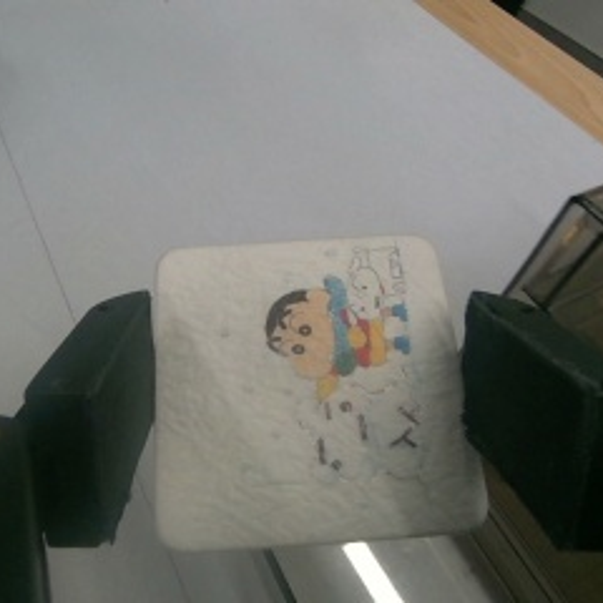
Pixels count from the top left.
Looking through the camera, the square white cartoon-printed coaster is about 8.8 cm away.
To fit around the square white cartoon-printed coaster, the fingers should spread 4.9 cm.
